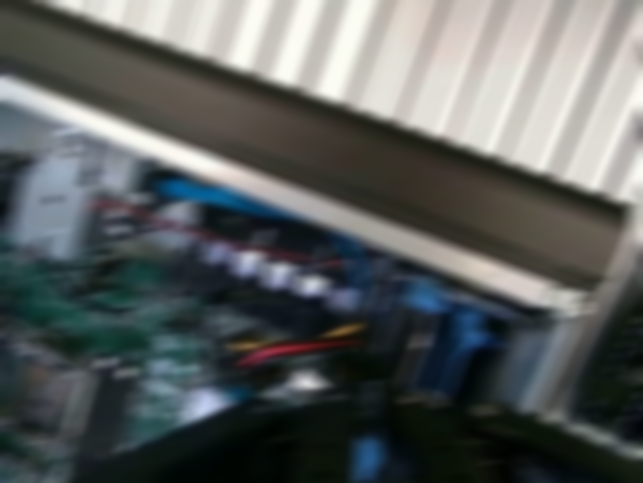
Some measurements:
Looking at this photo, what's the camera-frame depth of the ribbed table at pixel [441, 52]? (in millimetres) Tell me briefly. Estimated at 324 millimeters.
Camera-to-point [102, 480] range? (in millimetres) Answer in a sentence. It's 73 millimeters away.
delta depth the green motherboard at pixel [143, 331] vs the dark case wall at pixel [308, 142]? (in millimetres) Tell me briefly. About 188 millimeters further away.
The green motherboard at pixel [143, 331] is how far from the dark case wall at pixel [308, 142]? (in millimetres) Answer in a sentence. It's about 262 millimeters.
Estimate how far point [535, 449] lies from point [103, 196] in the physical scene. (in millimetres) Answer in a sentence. I'd say 270 millimeters.
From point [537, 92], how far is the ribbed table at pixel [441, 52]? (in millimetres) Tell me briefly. Best guess: 76 millimeters.
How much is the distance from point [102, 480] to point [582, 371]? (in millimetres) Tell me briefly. ~341 millimeters
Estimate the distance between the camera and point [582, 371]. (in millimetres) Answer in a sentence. Its depth is about 316 millimeters.
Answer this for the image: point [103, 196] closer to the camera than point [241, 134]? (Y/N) N
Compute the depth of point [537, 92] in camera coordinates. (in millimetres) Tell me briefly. About 314 millimeters.
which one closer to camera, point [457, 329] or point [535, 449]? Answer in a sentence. Pretty sure it's point [535, 449].
